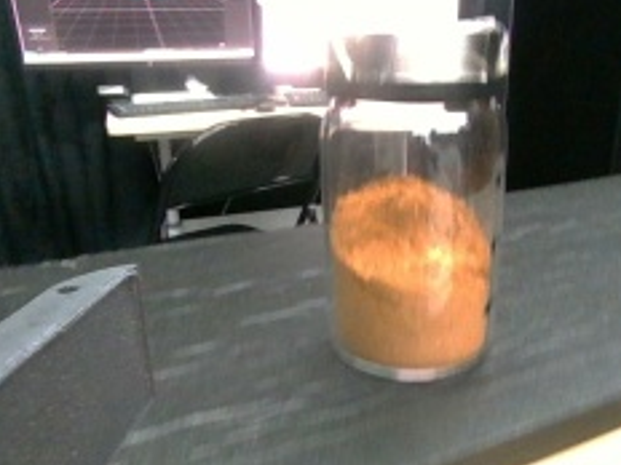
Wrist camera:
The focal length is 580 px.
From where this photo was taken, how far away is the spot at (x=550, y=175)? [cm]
Around 129.6 centimeters.
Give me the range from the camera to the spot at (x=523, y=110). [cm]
Around 124.1 centimeters.
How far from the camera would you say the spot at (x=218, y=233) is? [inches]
Around 60.4 inches.
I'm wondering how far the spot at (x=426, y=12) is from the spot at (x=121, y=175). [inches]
Around 46.8 inches.
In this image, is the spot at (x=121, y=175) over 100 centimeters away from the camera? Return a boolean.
True
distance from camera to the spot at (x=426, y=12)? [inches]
Around 78.1 inches.
